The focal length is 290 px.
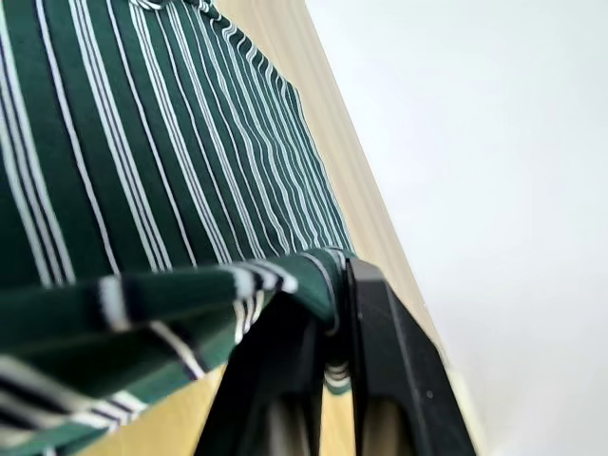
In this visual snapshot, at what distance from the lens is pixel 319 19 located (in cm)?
64.9

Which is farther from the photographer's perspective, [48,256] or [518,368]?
[518,368]

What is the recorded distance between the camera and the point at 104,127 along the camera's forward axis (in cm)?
15.1

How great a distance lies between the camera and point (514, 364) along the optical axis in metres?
0.61

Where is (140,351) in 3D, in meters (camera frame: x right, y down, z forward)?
(-0.049, 0.033, 0.087)

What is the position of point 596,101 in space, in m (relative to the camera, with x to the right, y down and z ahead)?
(0.523, -0.253, 0.505)

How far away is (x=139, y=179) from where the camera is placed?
0.515ft

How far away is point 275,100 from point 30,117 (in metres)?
0.27

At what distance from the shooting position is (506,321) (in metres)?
0.61

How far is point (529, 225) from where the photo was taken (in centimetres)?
57.2

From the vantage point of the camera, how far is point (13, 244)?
10.9 cm

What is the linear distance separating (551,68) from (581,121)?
11.1 cm

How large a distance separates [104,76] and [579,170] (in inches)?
28.51

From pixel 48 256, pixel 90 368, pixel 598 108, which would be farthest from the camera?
pixel 598 108

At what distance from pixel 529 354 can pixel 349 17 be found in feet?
2.67

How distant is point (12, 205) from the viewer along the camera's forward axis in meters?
0.11

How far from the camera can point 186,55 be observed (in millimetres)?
230

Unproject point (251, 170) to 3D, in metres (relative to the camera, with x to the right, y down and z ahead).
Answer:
(-0.047, -0.063, 0.251)

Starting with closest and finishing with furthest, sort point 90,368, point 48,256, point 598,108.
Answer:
point 90,368
point 48,256
point 598,108

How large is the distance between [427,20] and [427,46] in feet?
0.16

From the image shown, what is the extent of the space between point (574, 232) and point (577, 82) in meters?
0.27

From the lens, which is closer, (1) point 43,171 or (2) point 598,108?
(1) point 43,171

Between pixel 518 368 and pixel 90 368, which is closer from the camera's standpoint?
pixel 90 368
